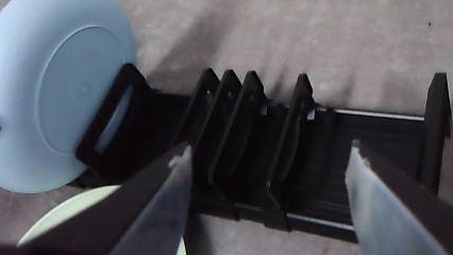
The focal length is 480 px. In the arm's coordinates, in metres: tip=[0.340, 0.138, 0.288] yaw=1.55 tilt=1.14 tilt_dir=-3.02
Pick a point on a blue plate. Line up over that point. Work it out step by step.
Blue plate: pixel (53, 50)
Spot straight below the gripper: below the picture
Offset right in the picture ≈ -0.214 m
Offset up in the picture ≈ 0.196 m
Picture right, in the arm's axes = (cos(yaw), sin(yaw)) = (cos(1.55), sin(1.55)) = (0.021, 1.000)
Picture up, in the arm's axes = (-sin(yaw), cos(yaw)) = (-1.000, 0.021)
Move = offset right × picture right + offset up × picture up = -0.214 × (0.021, 1.000) + 0.196 × (-1.000, 0.021) = (-0.200, -0.210) m
Target = tip + move = (0.340, 0.138) + (-0.200, -0.210) = (0.140, -0.072) m
Length of the move = √((-0.200)² + (-0.210)²) = 0.290 m
Lined up before the move (within 0.02 m)? 0.290 ≥ 0.02, so no
